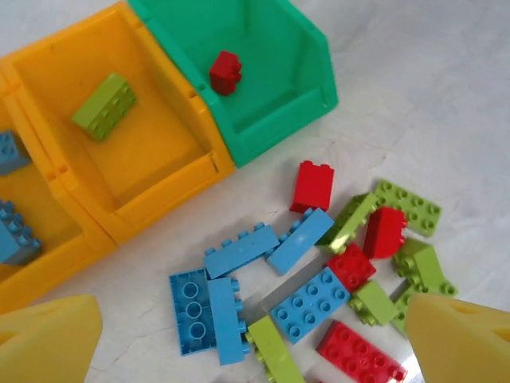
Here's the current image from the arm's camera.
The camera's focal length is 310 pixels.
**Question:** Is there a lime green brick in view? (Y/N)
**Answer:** Y

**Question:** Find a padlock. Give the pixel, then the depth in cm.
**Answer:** I'd need a view that shows the padlock, and this one doesn't.

